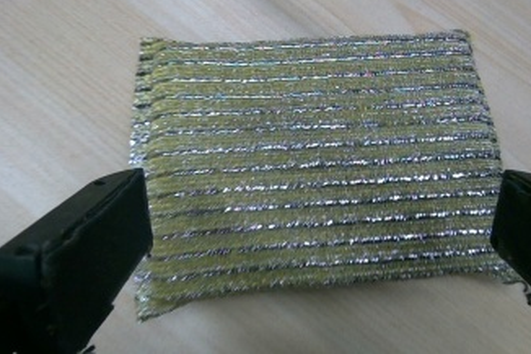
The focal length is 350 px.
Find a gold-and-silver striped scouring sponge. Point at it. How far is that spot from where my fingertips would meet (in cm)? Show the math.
Where the fingertips would meet: pixel (317, 185), depth: about 11.2 cm
Gold-and-silver striped scouring sponge: pixel (315, 146), depth: about 13.3 cm
Ahead = object depth - fingertip depth = 13.3 - 11.2 = 2.1 cm
Right of the fingertips: about 0.1 cm
Down from the fingertips: about -1.3 cm
Total distance = sqrt(ahead^2 + right^2 + down^2) = sqrt(2.1^2 + 0.1^2 + (-1.3)^2) = 2.5 cm
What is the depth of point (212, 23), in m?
0.141
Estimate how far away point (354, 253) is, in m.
0.125
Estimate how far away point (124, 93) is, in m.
0.133
